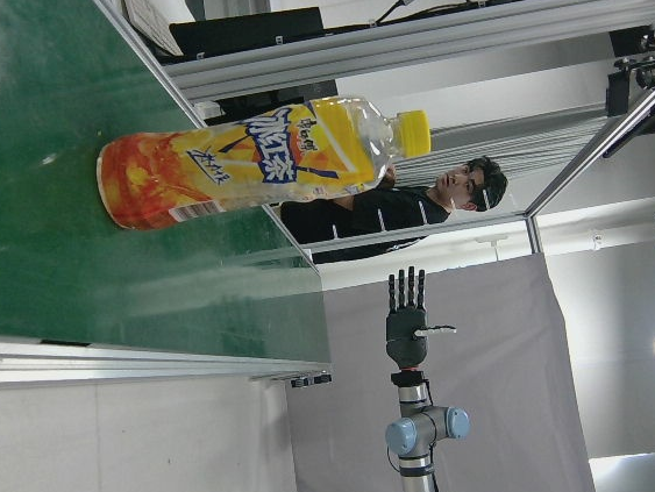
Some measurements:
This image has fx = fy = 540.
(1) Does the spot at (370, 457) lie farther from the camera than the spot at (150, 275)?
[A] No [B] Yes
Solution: [B] Yes
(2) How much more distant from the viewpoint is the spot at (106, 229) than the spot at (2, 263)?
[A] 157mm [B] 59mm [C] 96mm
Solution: [C] 96mm
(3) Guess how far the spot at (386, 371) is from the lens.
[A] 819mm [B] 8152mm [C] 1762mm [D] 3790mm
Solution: [C] 1762mm
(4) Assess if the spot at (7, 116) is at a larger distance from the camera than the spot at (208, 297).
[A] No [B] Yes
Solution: [A] No
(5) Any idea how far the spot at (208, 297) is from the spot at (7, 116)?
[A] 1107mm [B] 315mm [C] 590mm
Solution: [B] 315mm
